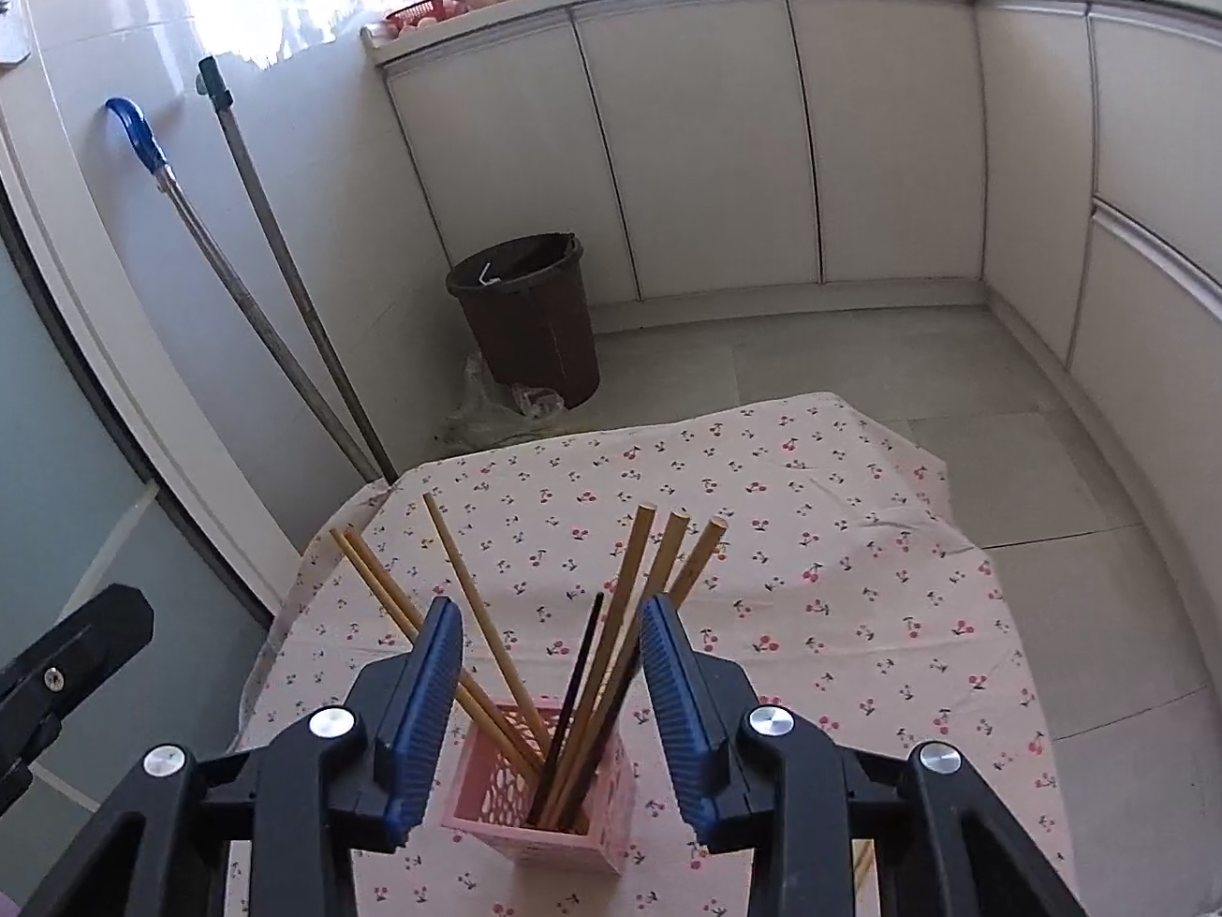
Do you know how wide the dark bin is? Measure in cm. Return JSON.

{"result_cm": 21.4}

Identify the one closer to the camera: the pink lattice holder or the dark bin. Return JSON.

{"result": "pink lattice holder"}

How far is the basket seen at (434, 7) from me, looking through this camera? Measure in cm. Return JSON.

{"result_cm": 89.3}

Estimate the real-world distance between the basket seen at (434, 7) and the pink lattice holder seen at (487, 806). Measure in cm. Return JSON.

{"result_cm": 132.0}

